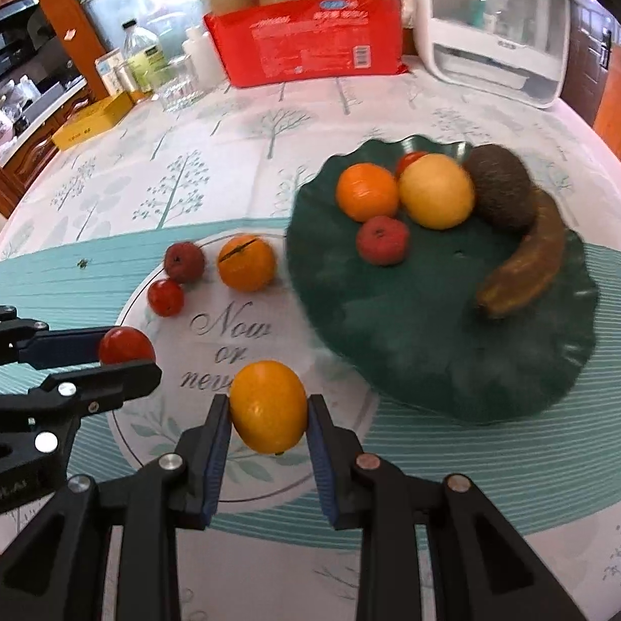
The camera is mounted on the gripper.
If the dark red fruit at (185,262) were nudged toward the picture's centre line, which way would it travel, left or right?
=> right
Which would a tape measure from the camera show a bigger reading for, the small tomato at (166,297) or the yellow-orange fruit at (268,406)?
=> the small tomato
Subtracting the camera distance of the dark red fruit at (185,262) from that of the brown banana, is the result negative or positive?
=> negative
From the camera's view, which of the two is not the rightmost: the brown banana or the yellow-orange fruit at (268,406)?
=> the yellow-orange fruit
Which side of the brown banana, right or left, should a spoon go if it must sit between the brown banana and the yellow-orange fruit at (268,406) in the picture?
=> left
